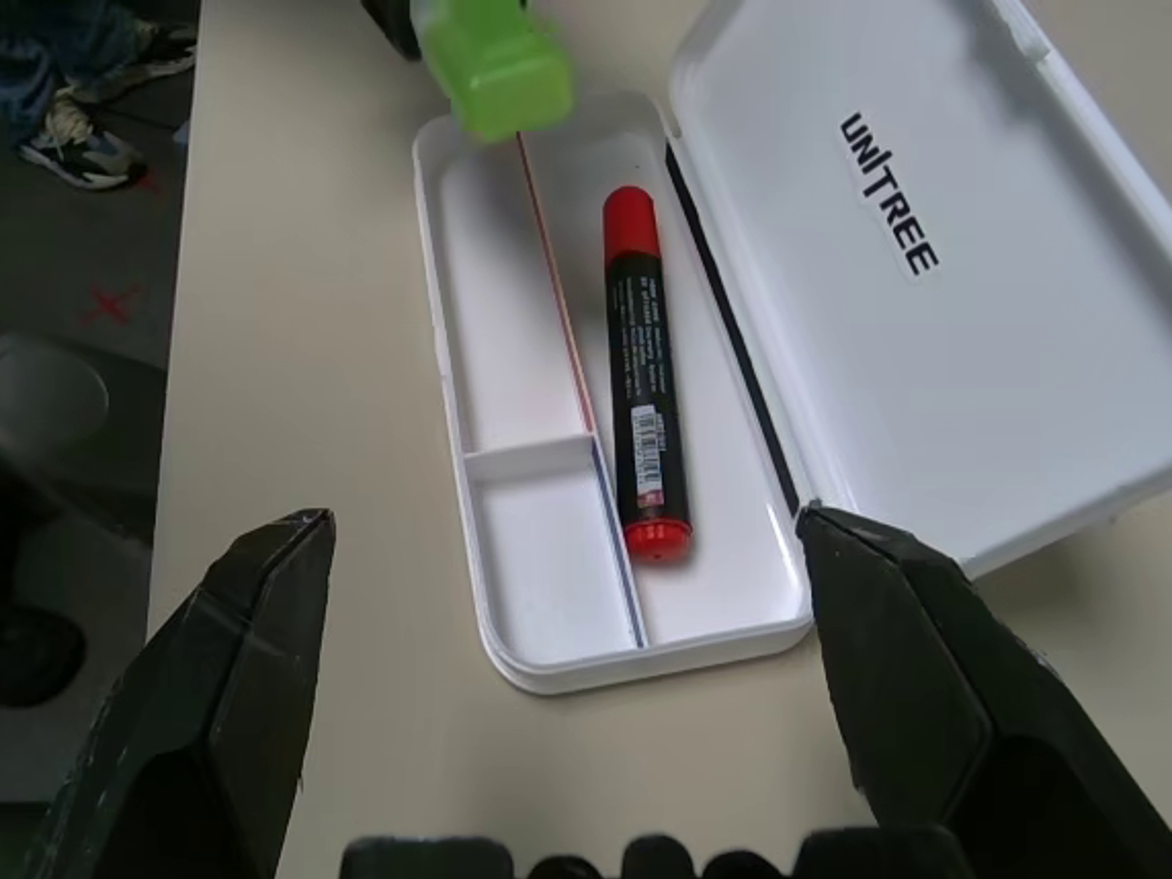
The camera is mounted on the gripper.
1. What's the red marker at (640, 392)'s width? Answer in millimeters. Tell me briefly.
Probably around 17 millimetres.
